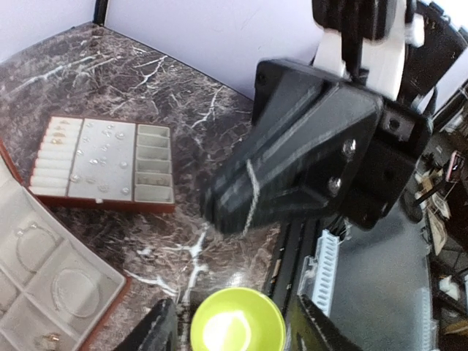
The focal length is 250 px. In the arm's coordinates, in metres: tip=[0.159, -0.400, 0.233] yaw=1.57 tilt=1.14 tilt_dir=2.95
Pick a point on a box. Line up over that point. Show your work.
Box: pixel (103, 164)
Where the gripper would land: (162, 331)
Offset right in the picture: about -0.117 m
Offset up in the picture: about 0.203 m
Picture right, in the arm's axes = (cos(yaw), sin(yaw)) = (cos(1.57), sin(1.57)) = (0.001, 1.000)
Picture up, in the arm's axes = (-sin(yaw), cos(yaw)) = (-1.000, 0.001)
Move = offset right * picture right + offset up * picture up = -0.117 * (0.001, 1.000) + 0.203 * (-1.000, 0.001) = (-0.203, -0.117) m
Goal = tip + move = (0.159, -0.400) + (-0.203, -0.117) = (-0.044, -0.517) m
Length of the move = sqrt((-0.203)^2 + (-0.117)^2) = 0.234 m
Lined up to begin with (within 0.02 m)? 0.234 >= 0.02, so no
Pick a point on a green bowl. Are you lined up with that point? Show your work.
Green bowl: pixel (238, 319)
Where the gripper would land: (162, 331)
Offset right in the picture: about 0.093 m
Offset up in the picture: about 0.021 m
Picture right, in the arm's axes = (cos(yaw), sin(yaw)) = (cos(1.57), sin(1.57)) = (0.001, 1.000)
Picture up, in the arm's axes = (-sin(yaw), cos(yaw)) = (-1.000, 0.001)
Move = offset right * picture right + offset up * picture up = 0.093 * (0.001, 1.000) + 0.021 * (-1.000, 0.001) = (-0.021, 0.093) m
Goal = tip + move = (0.159, -0.400) + (-0.021, 0.093) = (0.138, -0.307) m
Length of the move = sqrt((-0.021)^2 + 0.093^2) = 0.095 m
Lined up (within 0.02 m)? 0.095 >= 0.02, so no
